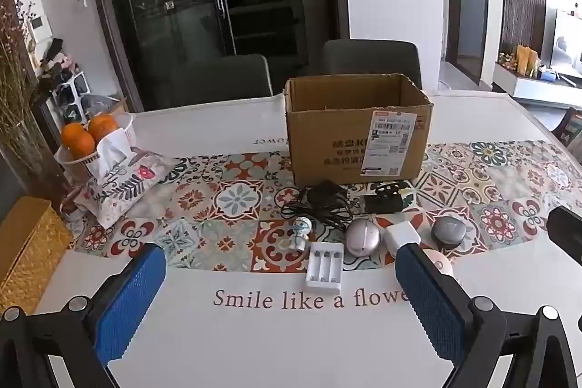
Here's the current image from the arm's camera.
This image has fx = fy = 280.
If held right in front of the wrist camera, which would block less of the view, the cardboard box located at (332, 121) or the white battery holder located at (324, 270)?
The white battery holder.
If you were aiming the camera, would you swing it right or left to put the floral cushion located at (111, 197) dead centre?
Left.
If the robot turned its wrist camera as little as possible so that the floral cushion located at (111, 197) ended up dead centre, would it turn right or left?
Left.
